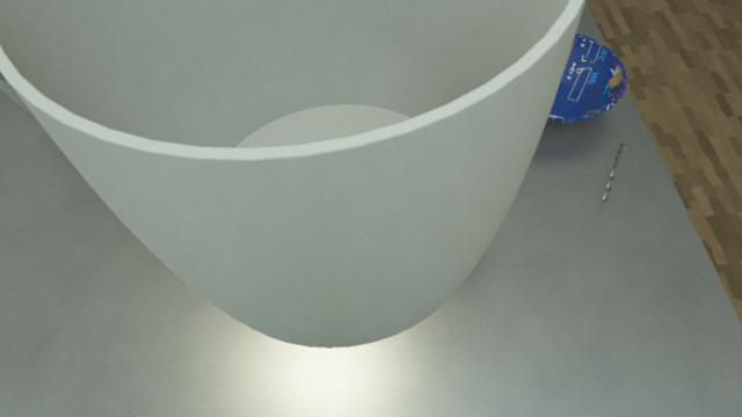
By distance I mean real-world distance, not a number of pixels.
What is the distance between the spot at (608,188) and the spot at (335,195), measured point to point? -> About 26.8 centimeters
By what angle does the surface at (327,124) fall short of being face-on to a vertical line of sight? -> About 0 deg
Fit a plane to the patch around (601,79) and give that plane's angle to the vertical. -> About 49 deg
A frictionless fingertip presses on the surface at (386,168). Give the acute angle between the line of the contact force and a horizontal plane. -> About 0 deg
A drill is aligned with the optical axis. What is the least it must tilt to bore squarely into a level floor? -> About 34 deg
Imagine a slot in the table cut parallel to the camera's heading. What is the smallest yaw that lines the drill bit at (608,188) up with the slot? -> About 30 deg
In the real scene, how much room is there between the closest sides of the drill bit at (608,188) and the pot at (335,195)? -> About 7.4 centimeters
